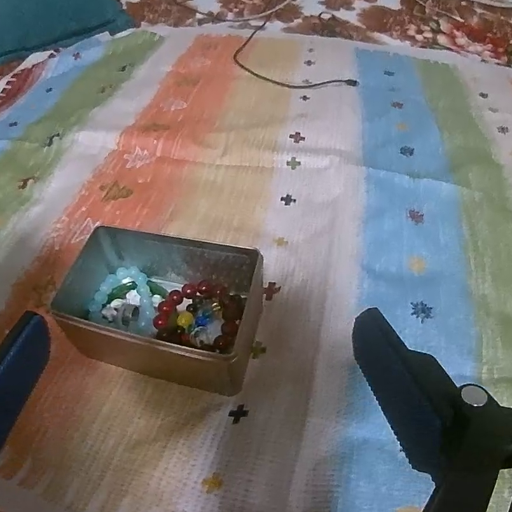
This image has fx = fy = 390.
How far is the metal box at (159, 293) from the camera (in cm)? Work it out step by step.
Real span: about 10.9 cm
Edges: (139, 373), (174, 237)
Span in the image = sqrt((174 - 139)^2 + (373 - 237)^2) = 140 px
Distance = focal length * real span / span in the image = 390 * 10.9 / 140 = 30.4 cm
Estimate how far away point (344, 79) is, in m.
0.584
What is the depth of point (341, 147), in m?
0.462
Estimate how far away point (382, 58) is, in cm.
63.6
